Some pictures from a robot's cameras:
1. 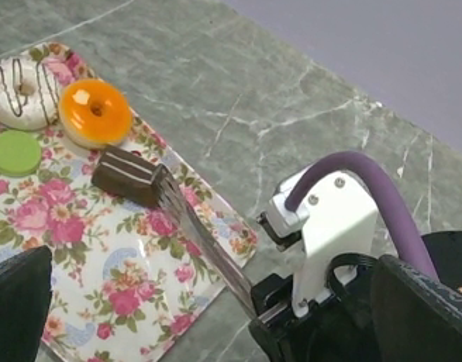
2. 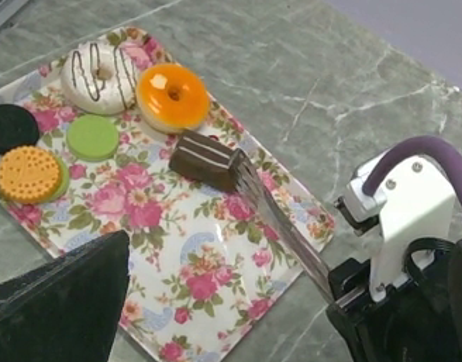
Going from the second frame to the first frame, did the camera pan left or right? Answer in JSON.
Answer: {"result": "right"}
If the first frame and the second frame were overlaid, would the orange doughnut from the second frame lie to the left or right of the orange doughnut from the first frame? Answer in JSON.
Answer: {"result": "right"}
